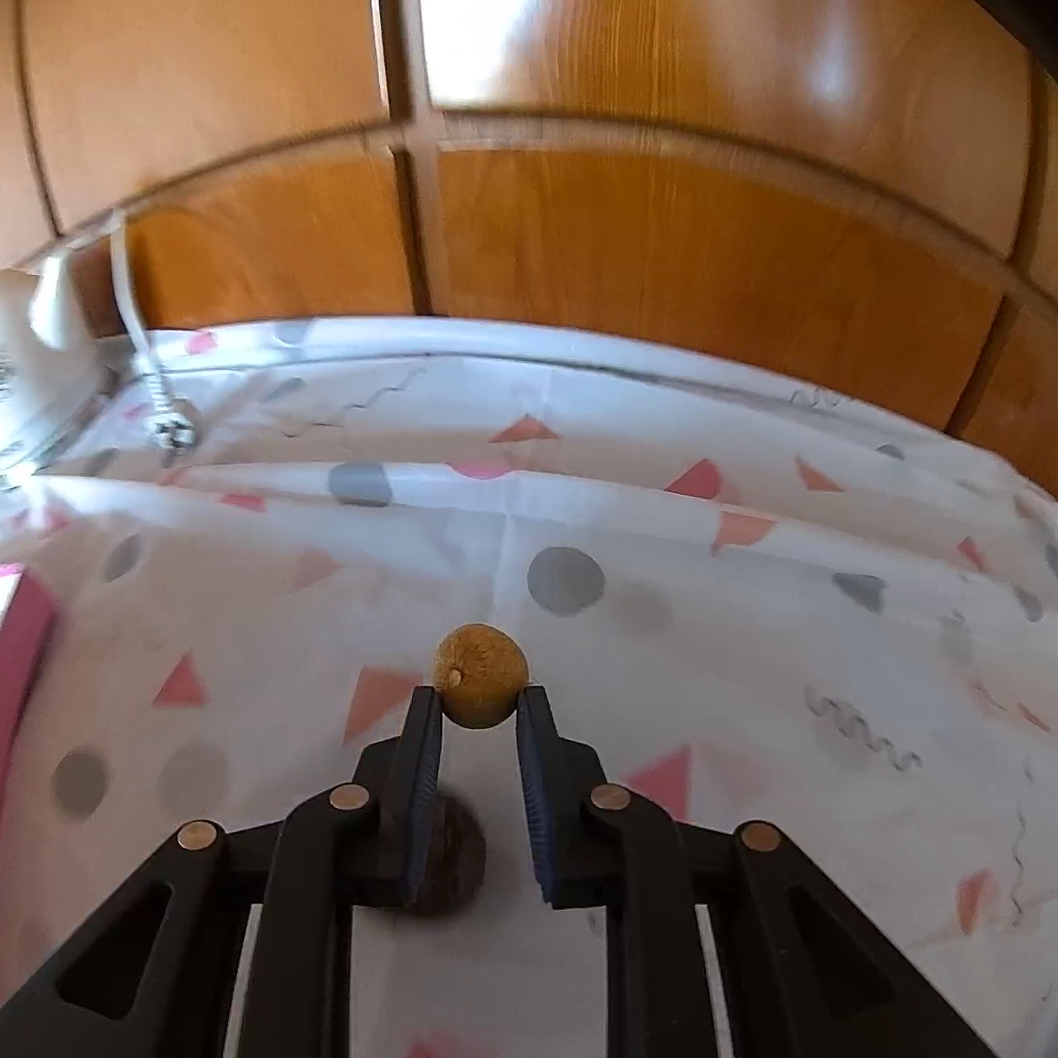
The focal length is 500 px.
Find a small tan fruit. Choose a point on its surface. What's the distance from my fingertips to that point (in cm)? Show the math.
Where the fingertips would meet: at (481, 705), depth ~ 12.9 cm
Small tan fruit: at (481, 674), depth ~ 11.8 cm
Ahead = object depth - fingertip depth = 11.8 - 12.9 = -1.1 cm
Right of the fingertips ~ 0.0 cm
Down from the fingertips ~ -1.1 cm
Straight-line distance = sqrt(ahead**2 + right**2 + down**2) = sqrt((-1.1)**2 + 0.0**2 + (-1.1)**2) = 1.6 cm
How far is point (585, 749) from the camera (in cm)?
9.3
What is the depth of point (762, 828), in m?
0.07
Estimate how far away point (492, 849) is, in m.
0.14
